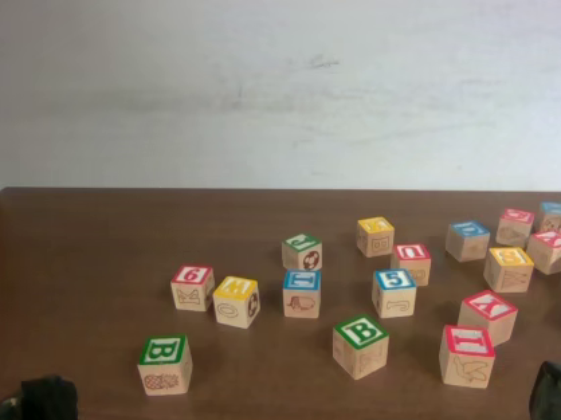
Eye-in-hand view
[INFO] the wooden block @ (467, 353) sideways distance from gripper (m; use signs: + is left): -0.12
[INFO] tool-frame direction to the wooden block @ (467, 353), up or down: down
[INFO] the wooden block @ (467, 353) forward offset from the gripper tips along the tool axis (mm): 164
